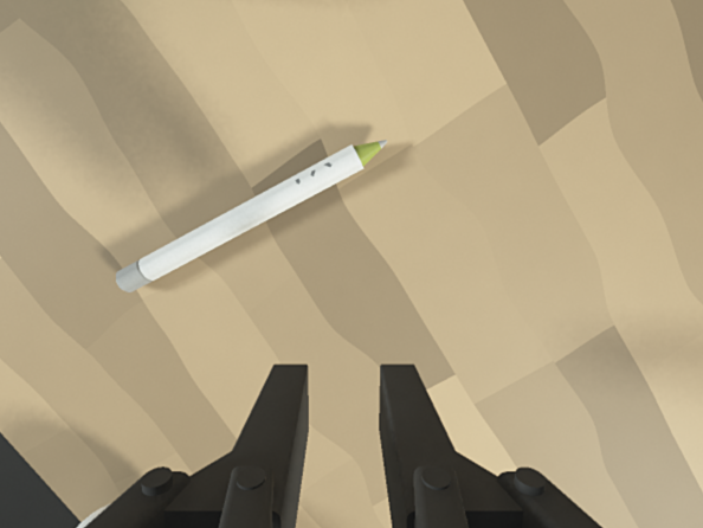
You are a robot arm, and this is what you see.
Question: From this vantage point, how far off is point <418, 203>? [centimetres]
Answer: 15.5 cm

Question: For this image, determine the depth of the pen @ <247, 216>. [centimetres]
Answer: 14.7 cm

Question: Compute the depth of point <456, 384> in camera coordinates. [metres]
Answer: 0.172 m

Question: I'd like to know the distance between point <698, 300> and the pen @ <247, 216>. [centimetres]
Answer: 17.9 cm

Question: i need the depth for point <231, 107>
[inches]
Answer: 5.8 in

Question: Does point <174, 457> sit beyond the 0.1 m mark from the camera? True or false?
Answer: true

